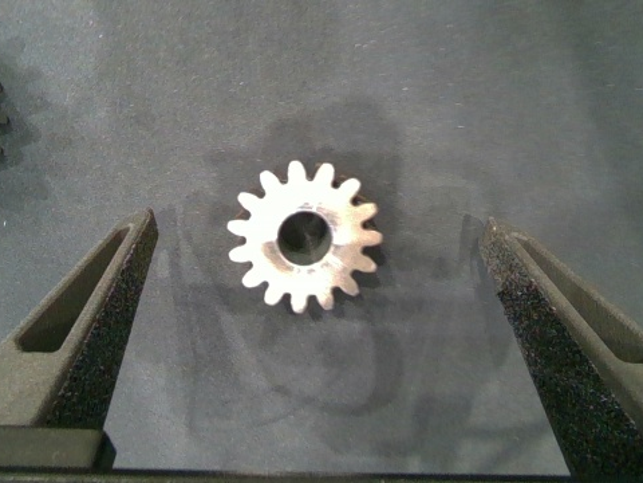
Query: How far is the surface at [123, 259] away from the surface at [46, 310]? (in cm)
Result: roughly 2 centimeters
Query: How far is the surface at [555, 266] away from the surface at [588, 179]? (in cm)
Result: roughly 6 centimeters
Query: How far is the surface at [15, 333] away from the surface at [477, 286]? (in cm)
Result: roughly 13 centimeters
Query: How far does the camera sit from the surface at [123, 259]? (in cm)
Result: Around 10 centimeters.
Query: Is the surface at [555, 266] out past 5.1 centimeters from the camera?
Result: yes
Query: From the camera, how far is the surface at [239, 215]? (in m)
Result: It's 0.14 meters away.
